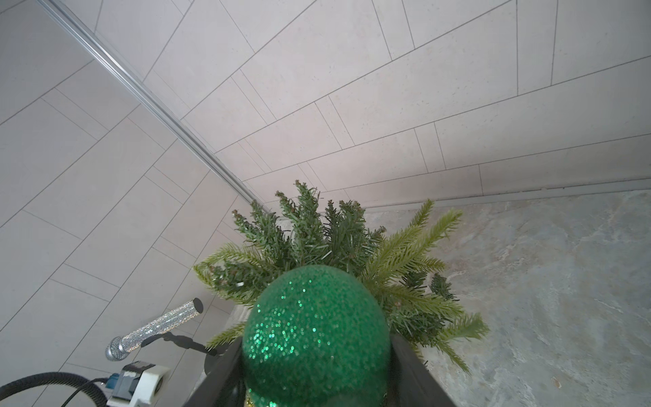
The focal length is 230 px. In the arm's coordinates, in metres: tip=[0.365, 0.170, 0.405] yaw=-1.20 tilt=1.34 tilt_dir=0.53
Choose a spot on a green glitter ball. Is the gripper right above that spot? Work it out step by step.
Green glitter ball: pixel (315, 345)
Spot straight below the gripper: (316, 345)
Offset right in the image ≈ 0.015 m
Offset up in the image ≈ -0.010 m
Image right, in the arm's axes = (cos(yaw), sin(yaw)) = (cos(-1.20), sin(-1.20)) = (0.362, -0.932)
Image up, in the arm's axes = (-sin(yaw), cos(yaw)) = (0.932, 0.362)
Move = offset right × image right + offset up × image up = 0.015 × (0.362, -0.932) + (-0.010) × (0.932, 0.362) = (-0.004, -0.018) m
Goal = tip + move = (0.365, 0.170) + (-0.004, -0.018) = (0.361, 0.152) m
Length of the move = √((-0.004)² + (-0.018)²) = 0.018 m
Lined up (within 0.02 m)? 0.018 < 0.02, so yes
